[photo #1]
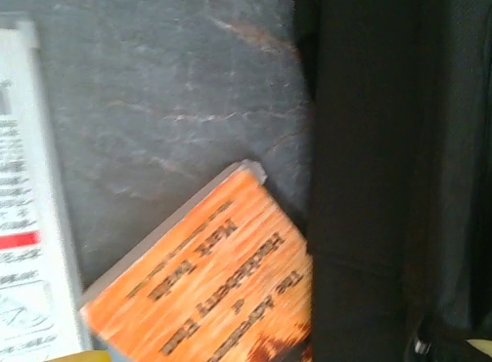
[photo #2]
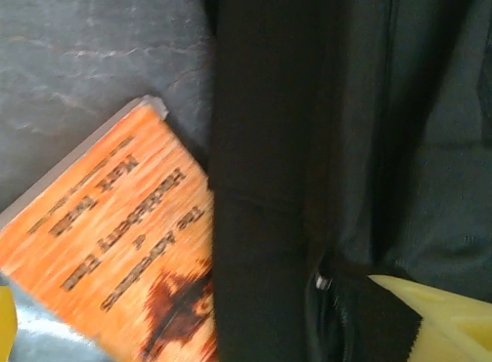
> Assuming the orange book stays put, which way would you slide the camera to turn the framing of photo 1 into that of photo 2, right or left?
right
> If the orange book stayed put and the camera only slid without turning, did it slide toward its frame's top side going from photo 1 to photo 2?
no
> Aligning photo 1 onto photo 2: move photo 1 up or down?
up
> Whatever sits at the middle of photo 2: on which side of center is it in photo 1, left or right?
right
